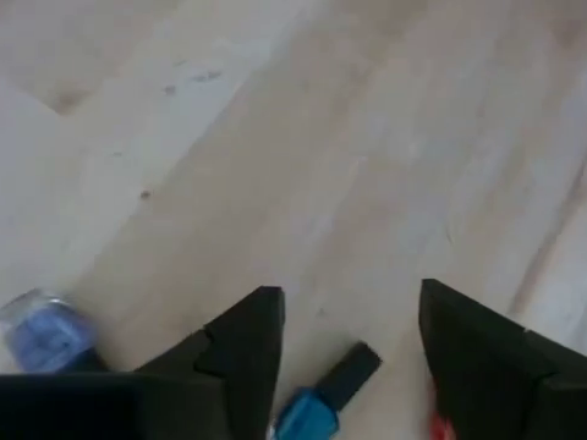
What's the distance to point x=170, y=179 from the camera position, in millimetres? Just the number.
182
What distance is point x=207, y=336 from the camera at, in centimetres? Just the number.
7.2
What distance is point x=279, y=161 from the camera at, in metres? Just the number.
0.196
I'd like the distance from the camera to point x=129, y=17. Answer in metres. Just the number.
0.185
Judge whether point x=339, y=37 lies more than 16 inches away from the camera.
No
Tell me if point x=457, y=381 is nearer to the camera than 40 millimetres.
No
